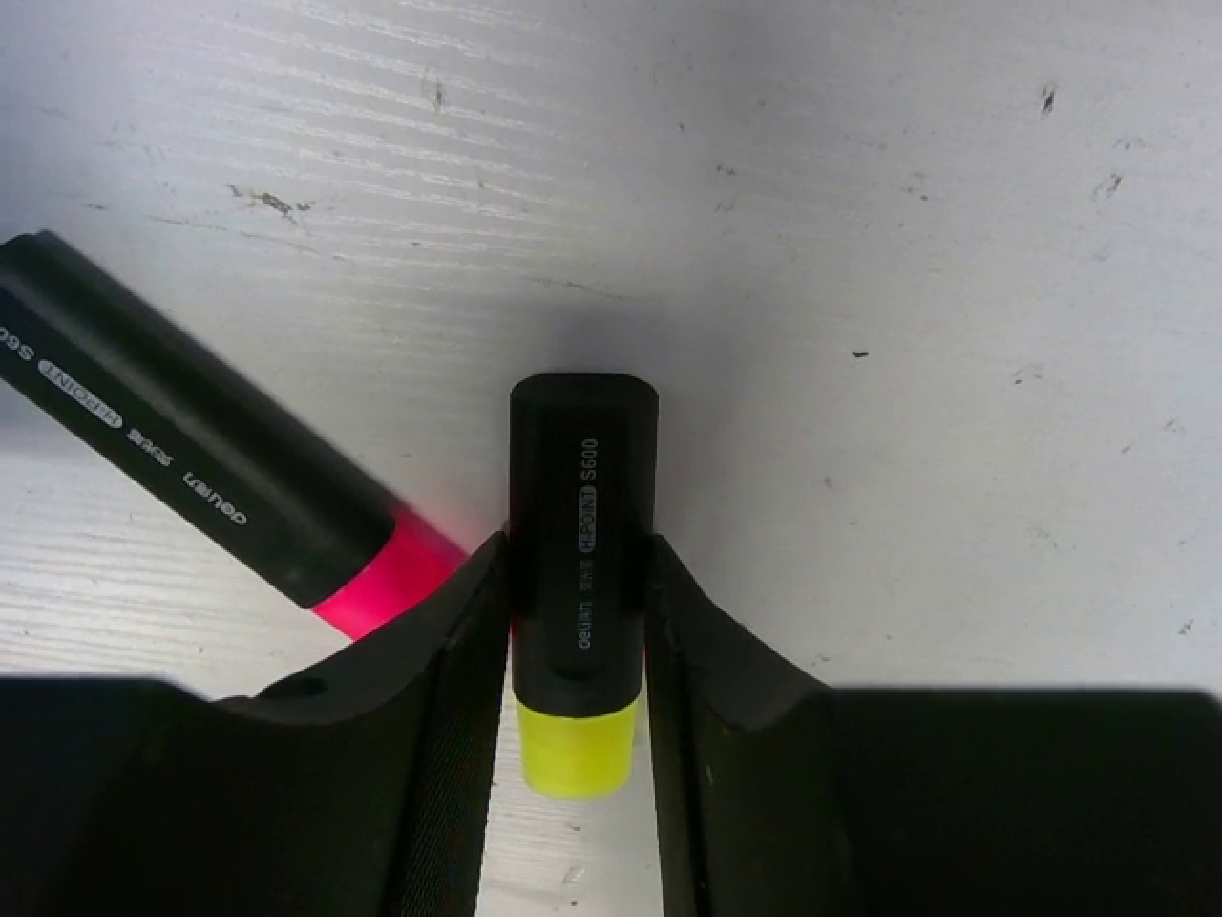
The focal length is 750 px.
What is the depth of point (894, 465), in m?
0.134
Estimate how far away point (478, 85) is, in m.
0.100
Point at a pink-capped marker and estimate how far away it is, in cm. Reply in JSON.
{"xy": [212, 480], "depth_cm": 12.5}
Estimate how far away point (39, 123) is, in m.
0.105
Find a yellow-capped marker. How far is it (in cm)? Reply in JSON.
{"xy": [583, 461], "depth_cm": 12.2}
